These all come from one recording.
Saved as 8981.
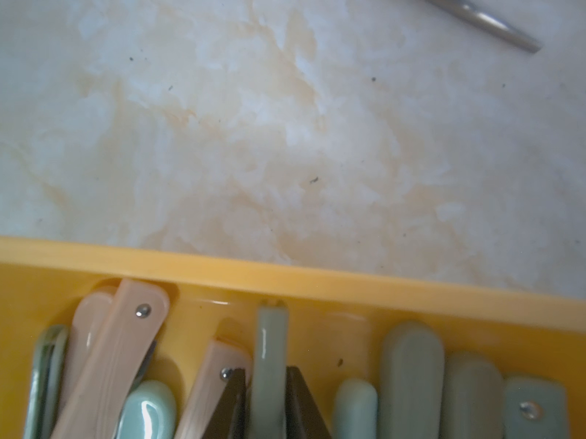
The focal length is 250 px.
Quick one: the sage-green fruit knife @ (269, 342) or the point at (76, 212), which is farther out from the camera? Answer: point at (76, 212)
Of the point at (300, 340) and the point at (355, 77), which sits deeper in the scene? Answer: point at (355, 77)
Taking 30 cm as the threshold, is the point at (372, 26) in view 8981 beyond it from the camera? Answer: No.
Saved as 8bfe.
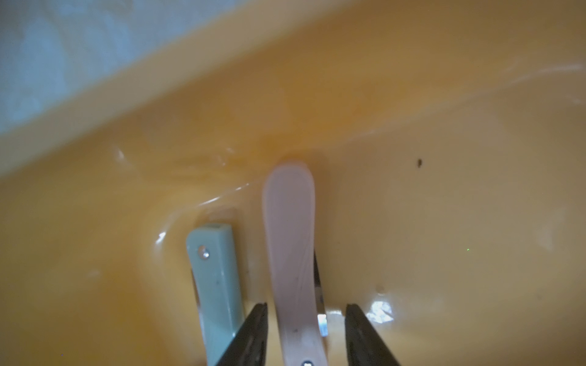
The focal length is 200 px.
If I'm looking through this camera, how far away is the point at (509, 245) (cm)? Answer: 8.6
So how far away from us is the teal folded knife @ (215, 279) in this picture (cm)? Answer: 9.2
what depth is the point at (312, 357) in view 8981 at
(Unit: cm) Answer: 10.5
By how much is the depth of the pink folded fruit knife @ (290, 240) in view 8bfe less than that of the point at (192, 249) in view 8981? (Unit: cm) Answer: 2.4
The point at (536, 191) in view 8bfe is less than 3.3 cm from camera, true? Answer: No.
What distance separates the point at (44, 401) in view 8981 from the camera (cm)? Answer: 7.7
